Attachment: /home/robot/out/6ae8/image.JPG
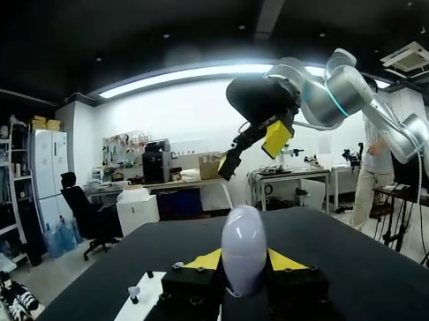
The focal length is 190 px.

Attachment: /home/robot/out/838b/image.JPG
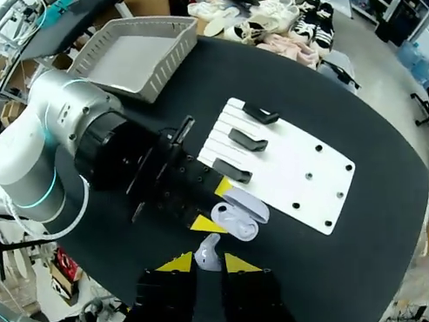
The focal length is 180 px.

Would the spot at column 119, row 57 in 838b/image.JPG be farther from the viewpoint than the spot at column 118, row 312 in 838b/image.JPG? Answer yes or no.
no
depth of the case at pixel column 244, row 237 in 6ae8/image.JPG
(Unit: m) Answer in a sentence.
The case at pixel column 244, row 237 in 6ae8/image.JPG appears at a camera distance of 0.08 metres.
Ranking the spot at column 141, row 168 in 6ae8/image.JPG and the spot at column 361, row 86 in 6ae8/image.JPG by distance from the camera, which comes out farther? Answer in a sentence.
Given the spot at column 141, row 168 in 6ae8/image.JPG and the spot at column 361, row 86 in 6ae8/image.JPG, the farther one from the lens is the spot at column 141, row 168 in 6ae8/image.JPG.
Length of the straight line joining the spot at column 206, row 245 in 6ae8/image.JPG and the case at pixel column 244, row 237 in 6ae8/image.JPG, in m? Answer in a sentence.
Measured in 3D, the distance from the spot at column 206, row 245 in 6ae8/image.JPG to the case at pixel column 244, row 237 in 6ae8/image.JPG is 0.41 metres.
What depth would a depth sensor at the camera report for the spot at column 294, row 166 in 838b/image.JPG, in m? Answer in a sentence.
The photo places the spot at column 294, row 166 in 838b/image.JPG at a depth of 0.32 metres.
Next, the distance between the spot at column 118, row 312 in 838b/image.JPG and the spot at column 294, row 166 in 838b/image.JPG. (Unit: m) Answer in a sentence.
The segment joining the spot at column 118, row 312 in 838b/image.JPG and the spot at column 294, row 166 in 838b/image.JPG has a length of 1.58 metres.
